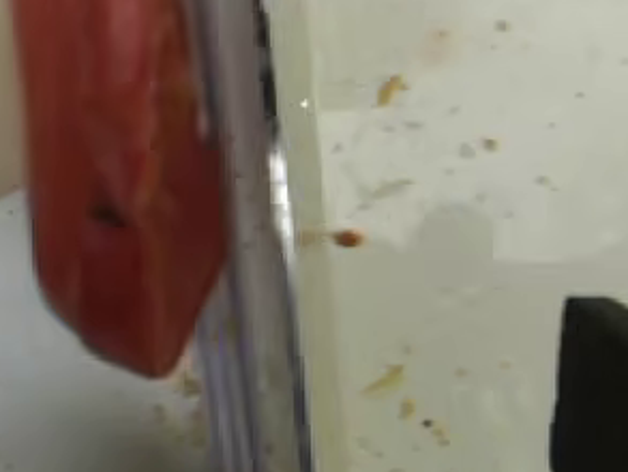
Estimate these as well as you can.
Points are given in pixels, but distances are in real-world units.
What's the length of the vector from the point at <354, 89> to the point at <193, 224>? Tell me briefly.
Around 50 millimeters, point to point.

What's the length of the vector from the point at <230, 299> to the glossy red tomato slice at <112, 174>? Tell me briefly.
Around 74 millimeters, point to point.

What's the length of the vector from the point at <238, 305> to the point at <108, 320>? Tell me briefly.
Around 61 millimeters, point to point.

